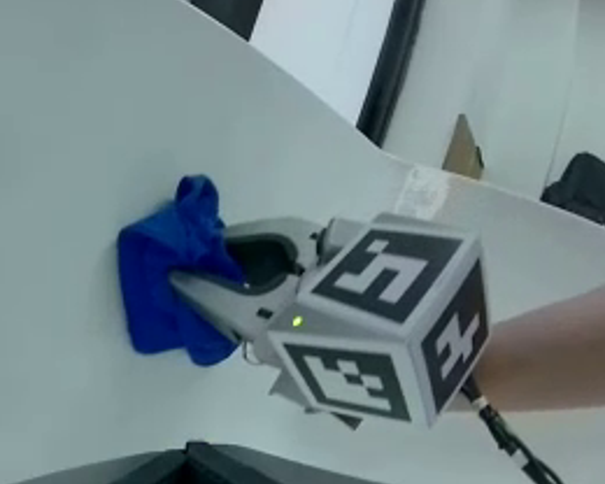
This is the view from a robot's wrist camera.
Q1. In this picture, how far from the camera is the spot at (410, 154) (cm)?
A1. 141.5cm

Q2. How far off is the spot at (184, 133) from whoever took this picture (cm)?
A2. 25.9cm

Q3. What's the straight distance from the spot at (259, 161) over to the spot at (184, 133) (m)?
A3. 0.090m

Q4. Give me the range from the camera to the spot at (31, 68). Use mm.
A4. 157mm

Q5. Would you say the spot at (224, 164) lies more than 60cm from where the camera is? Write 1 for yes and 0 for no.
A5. 0

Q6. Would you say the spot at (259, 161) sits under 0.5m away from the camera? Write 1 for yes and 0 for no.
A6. 1

